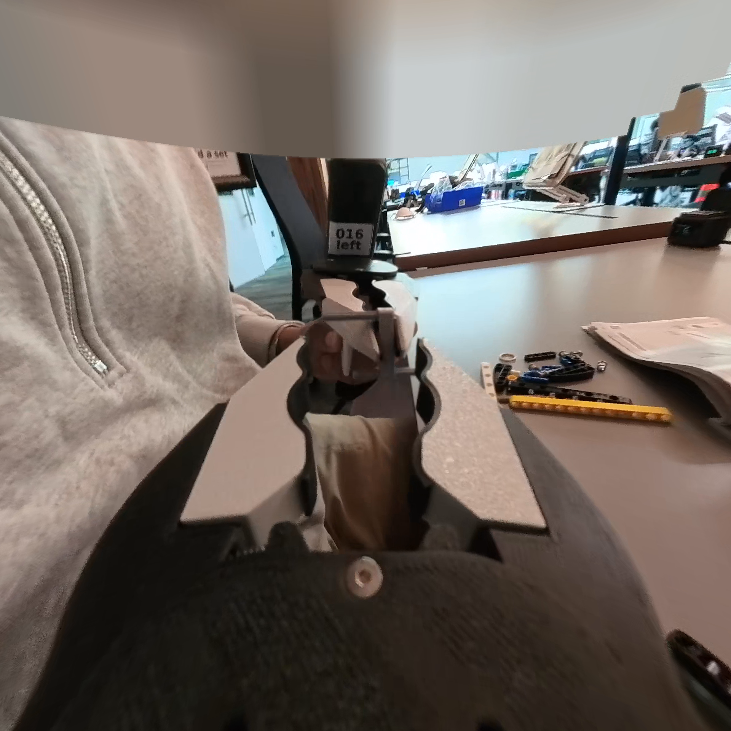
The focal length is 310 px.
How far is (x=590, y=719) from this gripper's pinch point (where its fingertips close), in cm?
13.2

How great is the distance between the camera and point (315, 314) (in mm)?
265

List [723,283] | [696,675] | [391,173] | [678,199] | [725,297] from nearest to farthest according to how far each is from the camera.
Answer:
1. [696,675]
2. [725,297]
3. [723,283]
4. [678,199]
5. [391,173]

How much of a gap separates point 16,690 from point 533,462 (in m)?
0.171

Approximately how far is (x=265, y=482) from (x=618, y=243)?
896 millimetres

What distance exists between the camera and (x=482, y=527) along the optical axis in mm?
62

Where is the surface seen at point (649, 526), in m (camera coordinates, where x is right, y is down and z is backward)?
(0.148, 0.084, -0.160)

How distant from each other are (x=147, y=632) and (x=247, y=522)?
21 mm

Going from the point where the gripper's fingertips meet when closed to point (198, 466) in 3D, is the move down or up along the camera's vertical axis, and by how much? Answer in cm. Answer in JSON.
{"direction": "down", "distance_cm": 3.8}

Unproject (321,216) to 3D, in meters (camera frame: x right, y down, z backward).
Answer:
(-0.258, -0.866, -1.782)

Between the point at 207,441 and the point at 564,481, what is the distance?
0.087 m

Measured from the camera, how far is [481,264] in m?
0.697

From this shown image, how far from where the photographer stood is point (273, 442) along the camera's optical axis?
0.259 feet

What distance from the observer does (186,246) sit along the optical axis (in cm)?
19.3

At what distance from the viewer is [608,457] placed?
0.200 m

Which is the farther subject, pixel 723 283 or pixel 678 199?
pixel 678 199

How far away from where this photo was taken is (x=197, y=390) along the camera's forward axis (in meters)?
0.209

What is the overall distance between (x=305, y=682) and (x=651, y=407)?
29.9 cm

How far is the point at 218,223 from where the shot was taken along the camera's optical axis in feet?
0.799

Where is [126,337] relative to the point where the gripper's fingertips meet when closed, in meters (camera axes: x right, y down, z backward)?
(-0.123, 0.000, -0.006)

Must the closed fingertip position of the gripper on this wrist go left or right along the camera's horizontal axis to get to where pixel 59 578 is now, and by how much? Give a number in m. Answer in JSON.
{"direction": "left", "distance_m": 0.111}

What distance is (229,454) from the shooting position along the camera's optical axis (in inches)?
2.97

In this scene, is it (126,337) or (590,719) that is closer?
(590,719)

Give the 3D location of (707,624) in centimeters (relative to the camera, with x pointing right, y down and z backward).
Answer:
(13.8, 10.5, -12.4)

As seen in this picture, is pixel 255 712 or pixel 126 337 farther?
pixel 126 337

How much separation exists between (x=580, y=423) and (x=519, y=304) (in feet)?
0.882

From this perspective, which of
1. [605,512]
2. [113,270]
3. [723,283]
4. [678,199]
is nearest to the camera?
[113,270]
